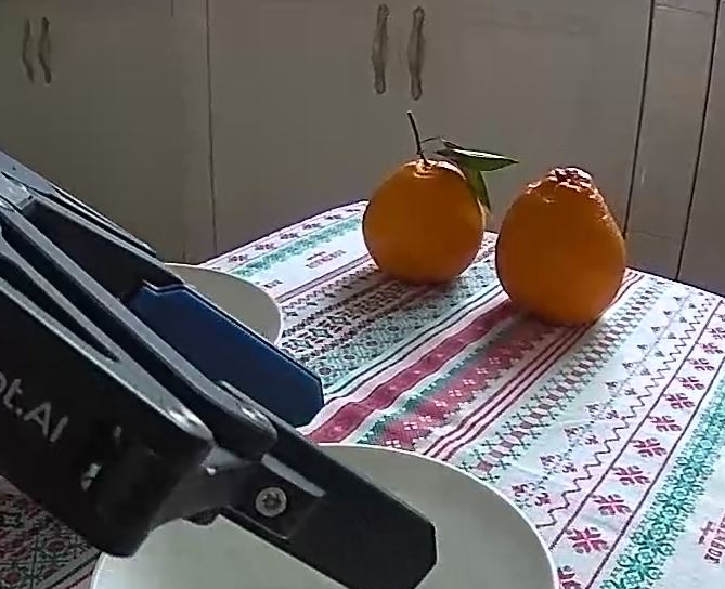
estimated depth of pixel (x=628, y=414) - 395mm
closer to camera (pixel (x=4, y=420) vs pixel (x=99, y=168)) - pixel (x=4, y=420)
farther from lens, pixel (x=120, y=72) or pixel (x=531, y=501) - pixel (x=120, y=72)
pixel (x=46, y=515) distance from pixel (x=628, y=414) - 282mm
pixel (x=283, y=260) range from camera - 560mm
measured depth of pixel (x=46, y=515) - 304mm
